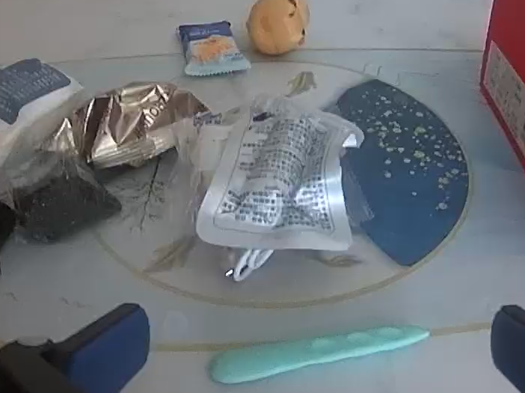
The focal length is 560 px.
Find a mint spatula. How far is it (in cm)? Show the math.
Location: (318, 354)
Edges: (209, 371), (429, 333)
Size in the image = √((429 - 209)² + (371 - 333)²) = 223 px
Real size ≈ 9.9 cm
Distance = focal length · real size / size in the image = 560 · 9.9 / 223 = 24.9 cm
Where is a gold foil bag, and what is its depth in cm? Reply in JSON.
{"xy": [134, 126], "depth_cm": 30.8}
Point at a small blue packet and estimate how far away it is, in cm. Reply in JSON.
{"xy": [211, 49], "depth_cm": 42.3}
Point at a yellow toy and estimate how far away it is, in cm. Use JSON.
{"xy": [277, 23], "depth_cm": 41.7}
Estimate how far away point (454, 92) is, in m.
0.410
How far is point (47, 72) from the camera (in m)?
0.334
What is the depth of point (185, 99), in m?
0.330
